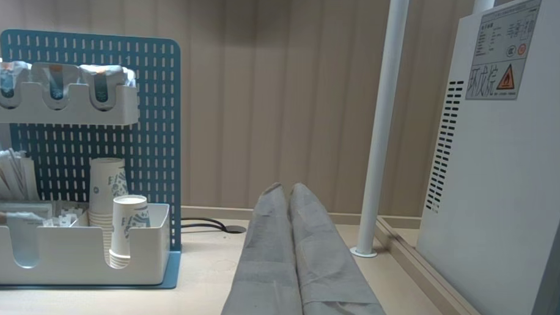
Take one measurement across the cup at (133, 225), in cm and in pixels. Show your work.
Real span ≈ 5.7 cm
Edges: (112, 224), (150, 226)
Span in pixels = sqrt((150 - 112)^2 + (226 - 224)^2) = 38 px
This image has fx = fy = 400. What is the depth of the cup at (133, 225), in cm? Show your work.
Distance from the camera = focal length * real span / span in pixels = 400 * 5.7 / 38 = 60.0 cm
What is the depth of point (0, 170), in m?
0.626
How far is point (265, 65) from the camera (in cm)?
92.5
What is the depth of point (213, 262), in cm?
76.9
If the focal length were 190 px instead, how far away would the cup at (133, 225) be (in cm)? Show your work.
Distance from the camera = focal length * real span / span in pixels = 190 * 5.7 / 38 = 28.5 cm
